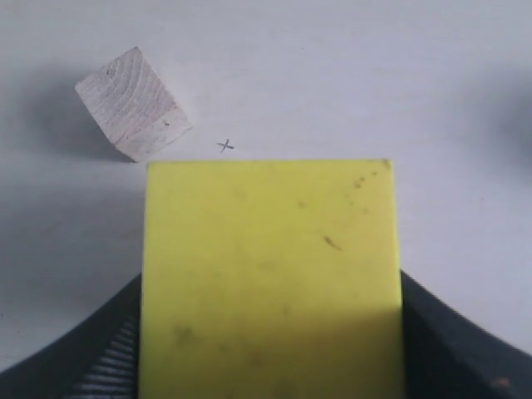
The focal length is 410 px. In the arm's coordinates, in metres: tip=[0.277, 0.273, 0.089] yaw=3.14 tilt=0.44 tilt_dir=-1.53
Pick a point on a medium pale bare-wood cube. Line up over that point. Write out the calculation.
Medium pale bare-wood cube: at (137, 114)
Going straight down, the gripper lands at: (270, 297)
Gap right in the picture ≈ -0.066 m
Gap up in the picture ≈ 0.074 m
Picture right, in the arm's axes = (cos(yaw), sin(yaw)) = (cos(3.14), sin(3.14)) = (-1.000, 0.002)
Picture up, in the arm's axes = (-sin(yaw), cos(yaw)) = (-0.002, -1.000)
Move = gap right * picture right + gap up * picture up = -0.066 * (-1.000, 0.002) + 0.074 * (-0.002, -1.000) = (0.066, -0.074) m
New position = tip + move = (0.277, 0.273) + (0.066, -0.074) = (0.343, 0.199) m
Length of the move = sqrt(0.066^2 + (-0.074)^2) = 0.099 m
Lined up before moving (within 0.02 m)? 0.099 >= 0.02, so no
